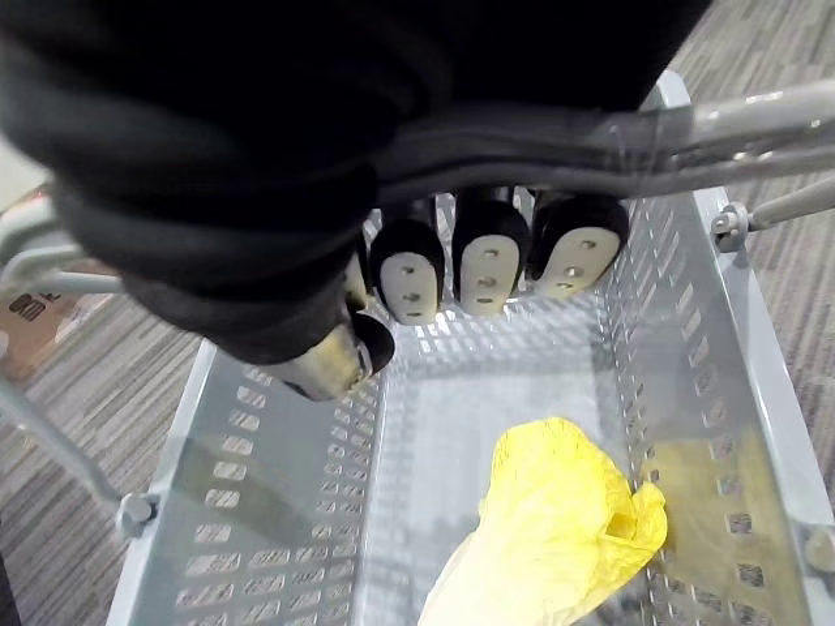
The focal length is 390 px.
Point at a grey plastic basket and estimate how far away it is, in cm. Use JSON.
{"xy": [308, 514], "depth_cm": 25.2}
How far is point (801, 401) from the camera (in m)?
0.493
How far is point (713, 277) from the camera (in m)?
0.140
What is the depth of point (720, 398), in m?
0.133
